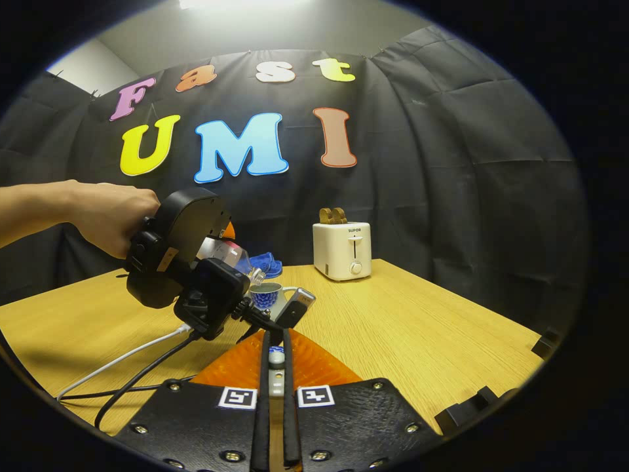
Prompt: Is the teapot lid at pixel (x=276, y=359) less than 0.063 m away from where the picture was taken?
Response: Nope.

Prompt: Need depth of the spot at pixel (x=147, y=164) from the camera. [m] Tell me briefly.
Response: The z-distance from the camera to the spot at pixel (x=147, y=164) is 0.600 m.

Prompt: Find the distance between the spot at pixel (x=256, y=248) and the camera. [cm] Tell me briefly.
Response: The spot at pixel (x=256, y=248) sits 74.1 cm from the camera.

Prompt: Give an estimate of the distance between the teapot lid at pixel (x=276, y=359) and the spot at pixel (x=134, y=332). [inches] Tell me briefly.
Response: The teapot lid at pixel (x=276, y=359) and the spot at pixel (x=134, y=332) are 12.9 in apart.

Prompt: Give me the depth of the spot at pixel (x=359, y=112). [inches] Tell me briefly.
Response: The spot at pixel (x=359, y=112) sits 31.2 in from the camera.

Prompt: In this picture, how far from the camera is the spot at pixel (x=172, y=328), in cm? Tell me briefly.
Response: The spot at pixel (x=172, y=328) appears at a camera distance of 26.9 cm.

